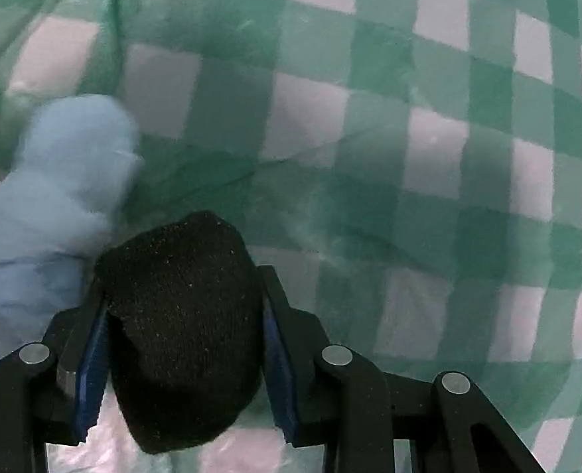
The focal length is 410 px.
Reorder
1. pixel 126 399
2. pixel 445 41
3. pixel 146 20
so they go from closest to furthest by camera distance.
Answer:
1. pixel 126 399
2. pixel 146 20
3. pixel 445 41

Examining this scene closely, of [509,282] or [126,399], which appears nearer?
[126,399]

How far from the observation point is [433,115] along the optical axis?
163mm

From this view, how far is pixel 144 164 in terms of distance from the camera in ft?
0.460

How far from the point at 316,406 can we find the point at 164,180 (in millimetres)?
100

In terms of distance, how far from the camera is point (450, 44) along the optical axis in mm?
164

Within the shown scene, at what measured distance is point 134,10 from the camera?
0.137 meters

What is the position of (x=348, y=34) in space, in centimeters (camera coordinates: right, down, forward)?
(2.7, -8.1, 15.5)

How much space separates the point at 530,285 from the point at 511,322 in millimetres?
19

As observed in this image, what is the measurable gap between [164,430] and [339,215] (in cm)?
9.9

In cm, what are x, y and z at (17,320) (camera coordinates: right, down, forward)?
(-7.1, 2.6, 9.1)

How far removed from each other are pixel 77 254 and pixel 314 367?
70mm

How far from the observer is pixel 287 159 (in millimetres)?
152

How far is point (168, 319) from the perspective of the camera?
9.0cm

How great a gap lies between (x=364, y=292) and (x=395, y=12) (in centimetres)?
11.8

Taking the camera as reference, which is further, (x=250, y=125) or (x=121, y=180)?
(x=250, y=125)

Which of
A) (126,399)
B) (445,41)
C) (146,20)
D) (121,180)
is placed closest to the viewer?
(126,399)

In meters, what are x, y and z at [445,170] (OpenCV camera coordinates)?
(0.067, -0.025, 0.165)

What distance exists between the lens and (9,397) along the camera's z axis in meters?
0.057

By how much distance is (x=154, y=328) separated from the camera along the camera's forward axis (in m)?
0.089

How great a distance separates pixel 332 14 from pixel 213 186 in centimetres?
8.8

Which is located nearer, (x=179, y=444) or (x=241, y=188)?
(x=179, y=444)

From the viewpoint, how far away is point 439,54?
0.534 feet
